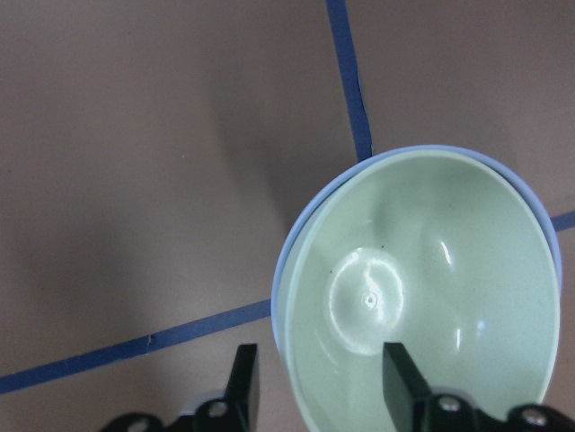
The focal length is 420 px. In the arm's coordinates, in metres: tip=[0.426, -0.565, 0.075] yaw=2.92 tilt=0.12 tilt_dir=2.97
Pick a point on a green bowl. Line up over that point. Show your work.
Green bowl: pixel (426, 256)
Going straight down, the gripper lands at: (292, 300)
Gap right in the image ≈ 0.070 m
Gap up in the image ≈ 0.028 m
Image right, in the arm's axes = (cos(yaw), sin(yaw)) = (cos(2.92), sin(2.92)) = (-0.976, 0.220)
Image up, in the arm's axes = (-sin(yaw), cos(yaw)) = (-0.220, -0.976)
Move = gap right × image right + gap up × image up = 0.070 × (-0.976, 0.220) + 0.028 × (-0.220, -0.976) = (-0.074, -0.012) m
New position = tip + move = (0.426, -0.565) + (-0.074, -0.012) = (0.352, -0.577) m
Distance to move = √((-0.074)² + (-0.012)²) = 0.075 m
Lined up already (within 0.02 m)? 0.075 ≥ 0.02, so no
